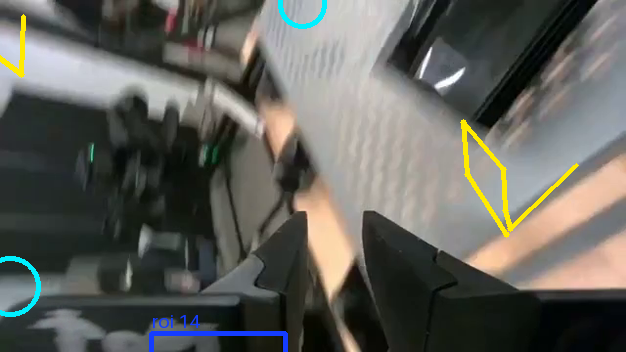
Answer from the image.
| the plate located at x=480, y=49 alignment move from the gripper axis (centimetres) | 6 right, 6 up |
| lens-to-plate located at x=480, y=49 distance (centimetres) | 12 |
